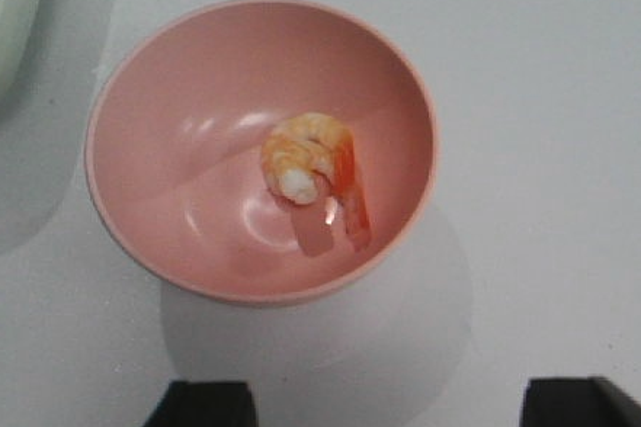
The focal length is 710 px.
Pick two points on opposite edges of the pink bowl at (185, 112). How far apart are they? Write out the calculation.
Actual size ≈ 13.2 cm
Edge pixels: (86, 151), (435, 151)
Apparent size = 435 - 86 = 349 px
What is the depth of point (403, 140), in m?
0.30
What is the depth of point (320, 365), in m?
0.30
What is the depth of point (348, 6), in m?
0.38
